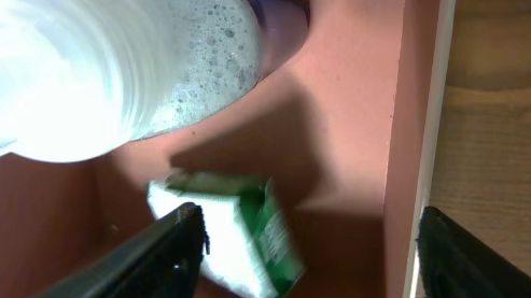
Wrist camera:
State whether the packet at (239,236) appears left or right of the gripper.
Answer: left
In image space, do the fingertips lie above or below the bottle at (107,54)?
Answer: Below.
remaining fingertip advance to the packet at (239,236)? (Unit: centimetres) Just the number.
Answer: 6
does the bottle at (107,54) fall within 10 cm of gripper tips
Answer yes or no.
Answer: Yes.
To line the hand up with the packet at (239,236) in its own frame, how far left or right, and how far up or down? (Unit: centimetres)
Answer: left: 4, then down: 6
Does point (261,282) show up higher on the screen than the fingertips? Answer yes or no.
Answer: No.
